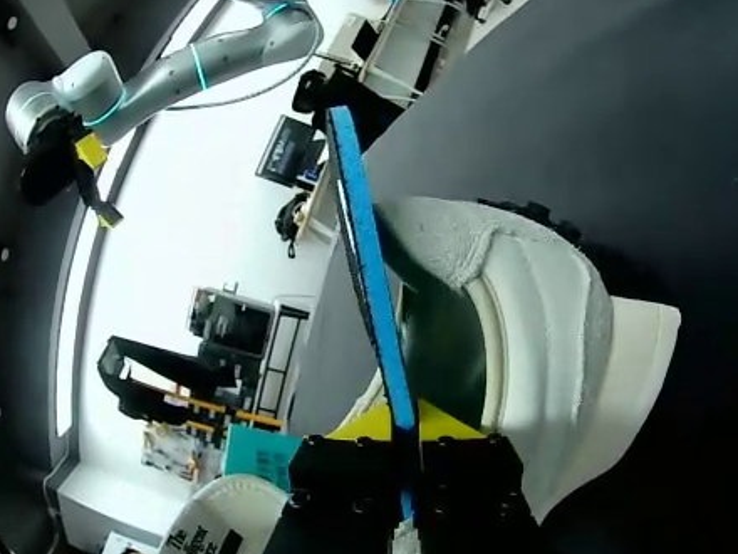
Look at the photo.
50 cm — is the point at (545, 84) closer than that to the camera? Yes or no?
=> yes
Let me know the depth of the point at (574, 395).
=> The z-distance from the camera to the point at (574, 395) is 9.2 cm.
Of the two, the point at (542, 98) and the point at (545, 294), which one is farther back?
=> Between the point at (542, 98) and the point at (545, 294), the one lying at greater depth is the point at (542, 98).
What's the depth to the point at (193, 427)?
=> The point at (193, 427) sits 235.7 cm from the camera.
Is the point at (346, 150) or is the point at (505, 178) the farther one from the camera?
=> Of the point at (346, 150) and the point at (505, 178), the more remote from the camera is the point at (505, 178).
